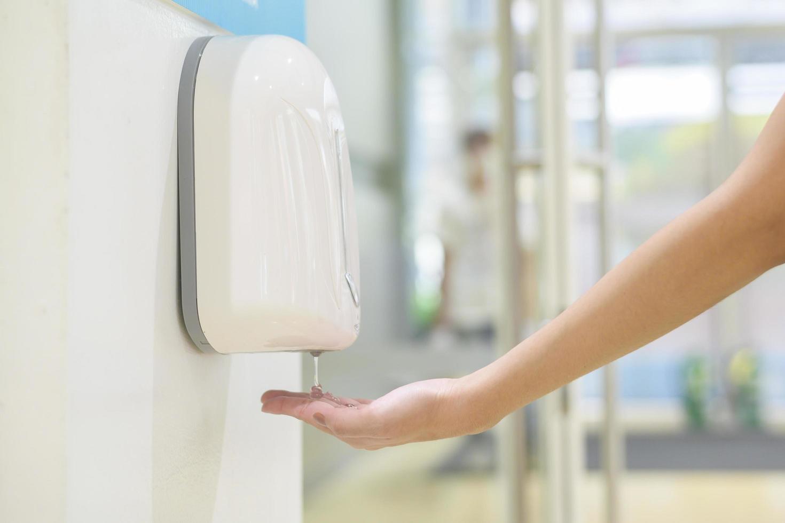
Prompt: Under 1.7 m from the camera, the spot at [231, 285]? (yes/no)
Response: Yes.

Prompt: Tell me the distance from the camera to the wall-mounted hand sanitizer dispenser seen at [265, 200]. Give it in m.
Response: From the viewpoint of this photo, the wall-mounted hand sanitizer dispenser seen at [265, 200] is 0.948 m away.

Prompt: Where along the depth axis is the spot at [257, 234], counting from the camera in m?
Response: The spot at [257, 234] has a depth from the camera of 0.942 m.

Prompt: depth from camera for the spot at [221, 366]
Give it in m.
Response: The estimated depth of the spot at [221, 366] from the camera is 1.033 m.

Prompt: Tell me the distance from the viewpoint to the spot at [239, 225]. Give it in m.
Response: From where the picture was taken, the spot at [239, 225] is about 0.941 m away.

